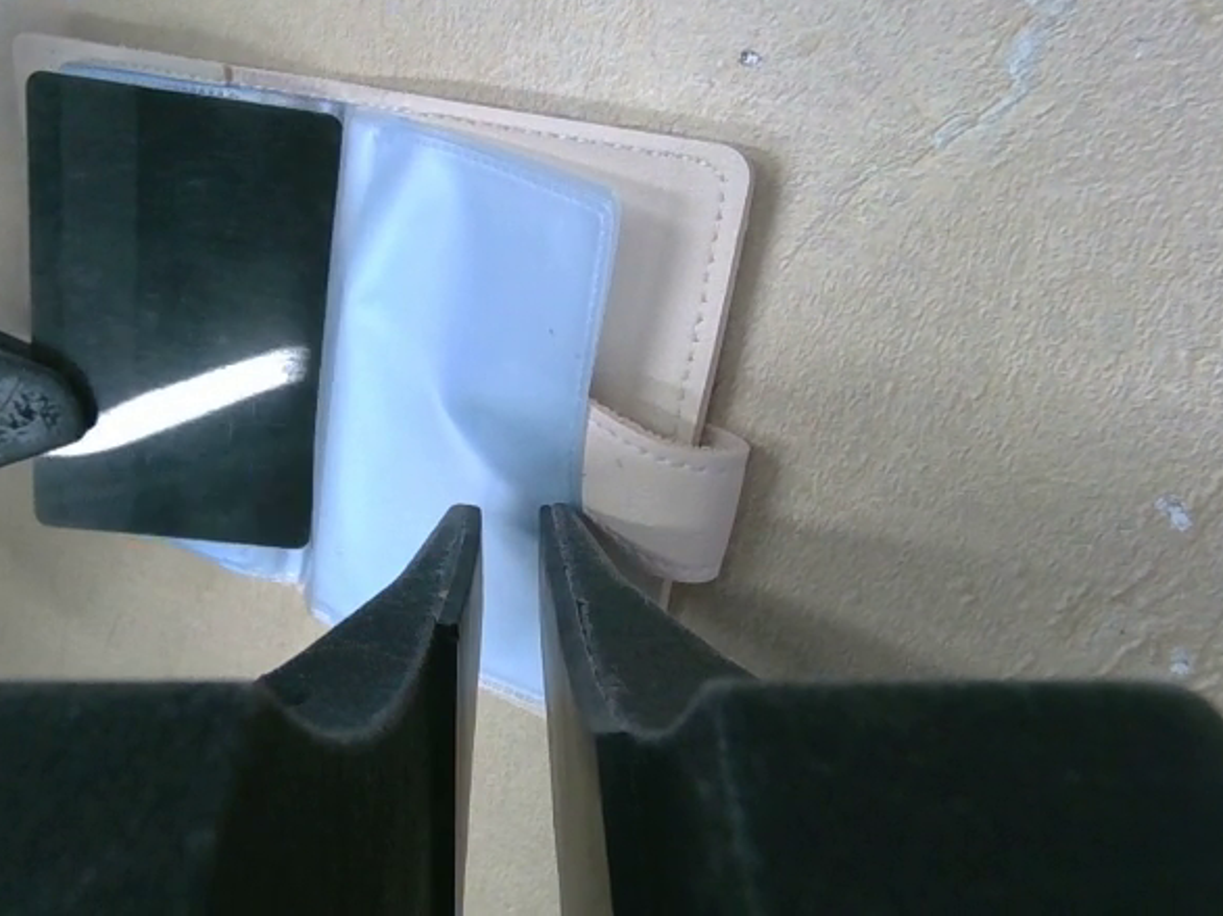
**Need the black card's length.**
approx. 0.086 m

**How far off is the black card from whoever took this picture?**
approx. 0.167 m

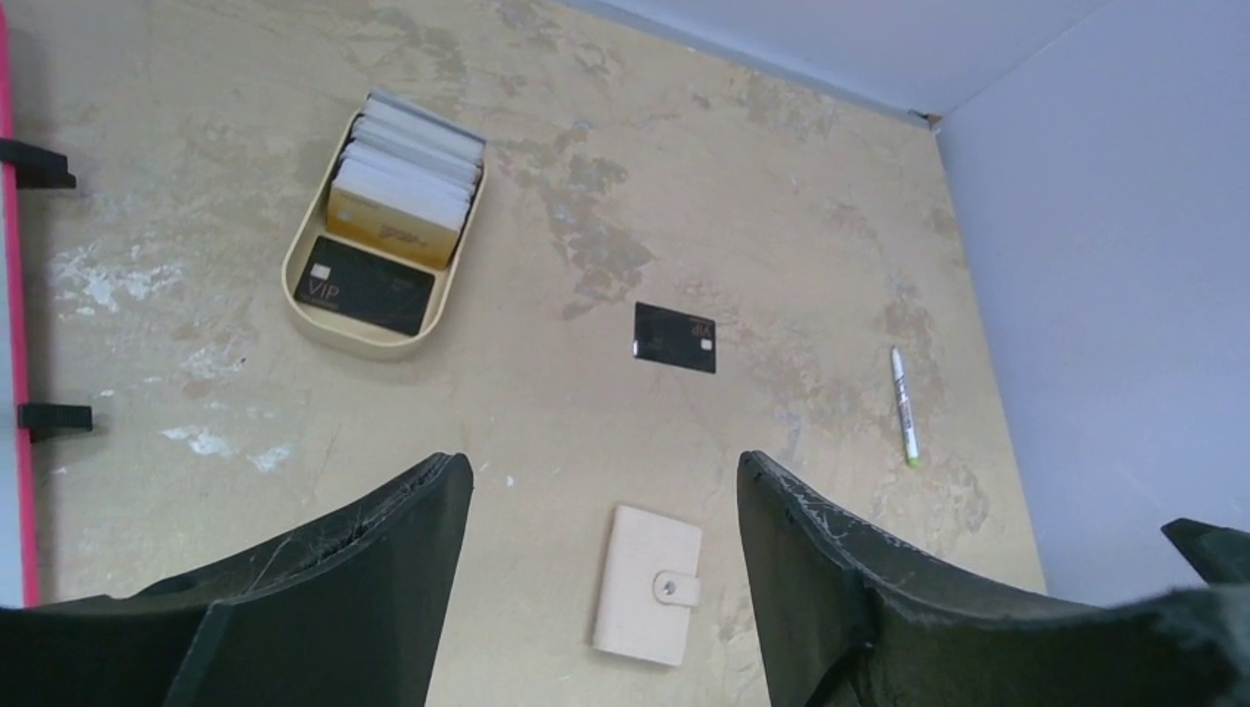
**How far off is the snapped-shut tan bifold card holder from whoever took this picture?**
approx. 0.483 m

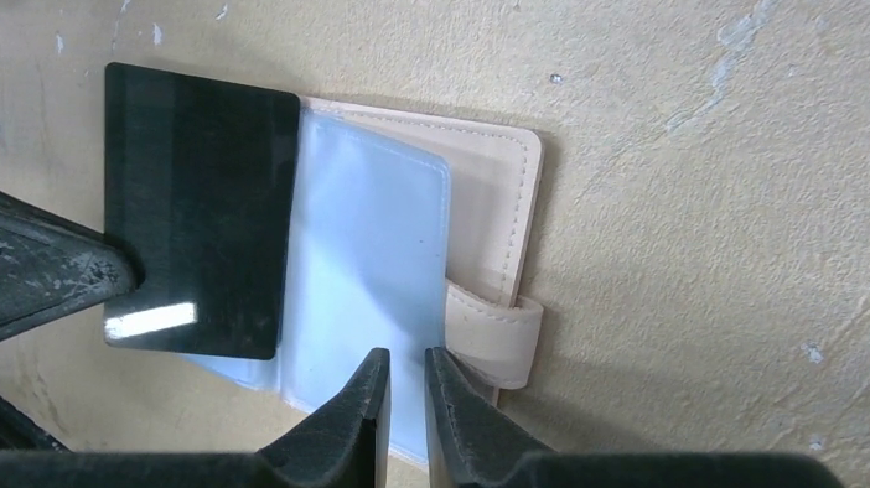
**How far off is the black card from whoever took this picture?**
approx. 0.158 m

